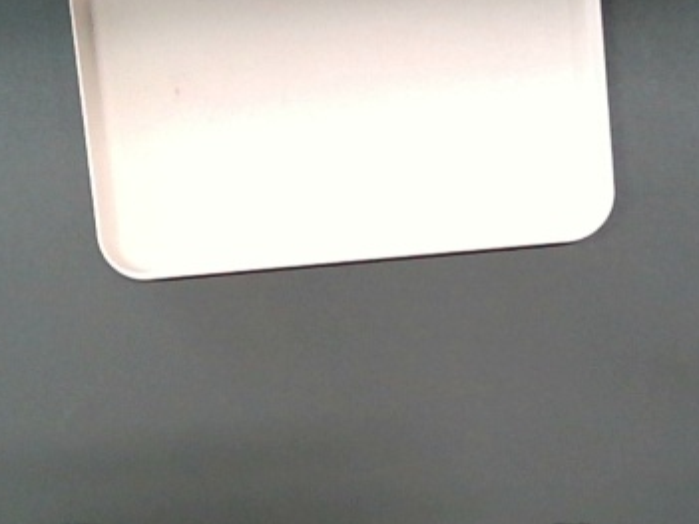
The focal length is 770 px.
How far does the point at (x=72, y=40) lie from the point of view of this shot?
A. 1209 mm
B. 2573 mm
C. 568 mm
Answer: C.
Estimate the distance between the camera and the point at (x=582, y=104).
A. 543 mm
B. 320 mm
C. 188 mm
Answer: A.
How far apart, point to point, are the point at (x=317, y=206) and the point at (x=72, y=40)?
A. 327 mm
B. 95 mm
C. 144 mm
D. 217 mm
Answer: D.
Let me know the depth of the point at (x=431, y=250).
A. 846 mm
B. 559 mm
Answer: B.
